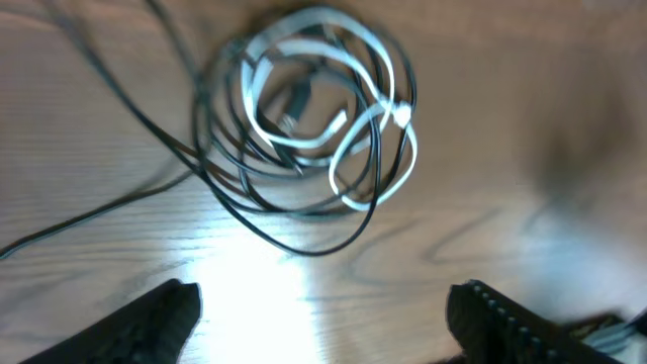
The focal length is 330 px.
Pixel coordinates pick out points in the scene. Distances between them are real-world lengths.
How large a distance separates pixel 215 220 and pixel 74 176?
0.109 meters

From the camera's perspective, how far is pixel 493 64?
327mm

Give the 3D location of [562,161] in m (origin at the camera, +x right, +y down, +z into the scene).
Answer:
(0.285, -0.026, 0.392)

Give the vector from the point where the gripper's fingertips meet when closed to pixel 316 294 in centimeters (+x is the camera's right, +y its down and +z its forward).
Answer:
(-0.8, 8.1, 24.2)

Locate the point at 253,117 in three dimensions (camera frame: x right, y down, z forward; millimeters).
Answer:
(-60, -54, 272)

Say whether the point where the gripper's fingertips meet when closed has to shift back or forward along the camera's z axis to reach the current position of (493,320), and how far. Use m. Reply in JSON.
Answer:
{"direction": "back", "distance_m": 0.017}

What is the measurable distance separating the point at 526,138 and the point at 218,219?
13.32 inches

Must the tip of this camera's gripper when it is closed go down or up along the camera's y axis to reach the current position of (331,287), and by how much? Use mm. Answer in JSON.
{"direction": "down", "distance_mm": 75}

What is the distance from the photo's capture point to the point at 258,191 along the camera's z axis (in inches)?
11.45

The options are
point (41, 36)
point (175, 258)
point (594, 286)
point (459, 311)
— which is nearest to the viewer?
point (459, 311)

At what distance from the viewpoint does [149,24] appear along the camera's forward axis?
0.235 m

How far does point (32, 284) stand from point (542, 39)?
0.515 m

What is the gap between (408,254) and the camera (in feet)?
1.178

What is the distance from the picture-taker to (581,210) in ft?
1.403

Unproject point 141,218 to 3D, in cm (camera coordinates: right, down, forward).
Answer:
(-15.1, 3.0, 26.7)

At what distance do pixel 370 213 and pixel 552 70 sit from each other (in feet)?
0.829

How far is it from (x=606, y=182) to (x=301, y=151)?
412 millimetres

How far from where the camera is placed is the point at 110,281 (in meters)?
0.272

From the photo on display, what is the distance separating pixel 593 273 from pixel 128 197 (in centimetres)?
59.7

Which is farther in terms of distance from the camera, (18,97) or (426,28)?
(426,28)

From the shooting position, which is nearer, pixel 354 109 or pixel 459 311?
pixel 459 311

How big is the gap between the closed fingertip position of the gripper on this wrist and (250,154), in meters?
0.204

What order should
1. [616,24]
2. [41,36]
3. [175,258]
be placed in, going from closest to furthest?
[41,36], [175,258], [616,24]

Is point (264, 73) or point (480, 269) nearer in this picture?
point (264, 73)

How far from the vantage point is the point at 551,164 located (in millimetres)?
389

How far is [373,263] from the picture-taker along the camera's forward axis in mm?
348

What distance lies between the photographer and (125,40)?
0.234m
